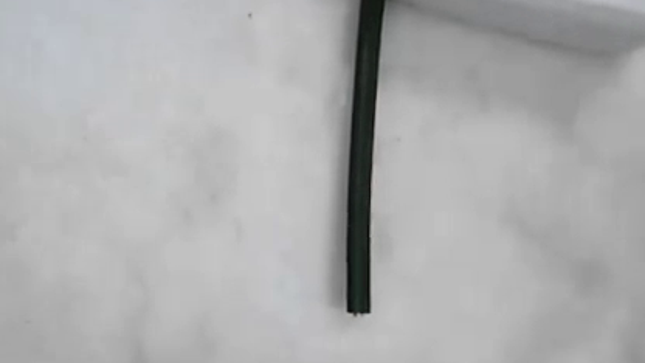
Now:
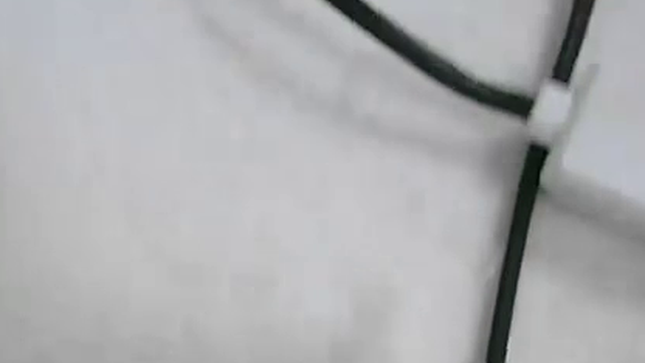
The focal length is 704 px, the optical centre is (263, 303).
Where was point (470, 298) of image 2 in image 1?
[326, 137]
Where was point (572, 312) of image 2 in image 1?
[444, 134]
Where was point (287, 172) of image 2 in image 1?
[93, 20]
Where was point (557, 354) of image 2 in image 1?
[433, 186]
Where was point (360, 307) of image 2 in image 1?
[204, 169]
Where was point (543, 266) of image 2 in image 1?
[404, 84]
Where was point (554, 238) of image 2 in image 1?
[412, 48]
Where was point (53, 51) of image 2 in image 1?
out of view
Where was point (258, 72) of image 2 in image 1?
out of view
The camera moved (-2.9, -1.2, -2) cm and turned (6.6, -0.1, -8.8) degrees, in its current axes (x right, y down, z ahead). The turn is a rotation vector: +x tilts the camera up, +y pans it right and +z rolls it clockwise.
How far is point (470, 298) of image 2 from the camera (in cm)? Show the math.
In image 1: (326, 137)
Lens distortion: small
With the camera's turn undone = (326, 137) rotated by (-6.6, 0.1, 8.8) degrees = (344, 232)
Parallax in x = 344 − 470 = -126 px
Pixels from centre = 344 − 263 = 81 px
Depth = (focal length × move right − pixels from centre × move ahead) ÷ parallax = (704 × (-2.9) − 81 × (-2)) ÷ (-126) = (-2041.6 − (-162)) ÷ (-126) = -1879.6 ÷ (-126) = 14.9 cm
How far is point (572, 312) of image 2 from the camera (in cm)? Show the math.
In image 1: (444, 134)
Lens distortion: small
With the camera's turn undone = (444, 134) rotated by (-6.6, 0.1, 8.8) degrees = (459, 246)
Parallax in x = 459 − 572 = -113 px
Pixels from centre = 459 − 263 = 196 px
Depth = (focal length × move right − pixels from centre × move ahead) ÷ parallax = (704 × (-2.9) − 196 × (-2)) ÷ (-113) = (-2041.6 − (-392)) ÷ (-113) = -1649.6 ÷ (-113) = 14.6 cm
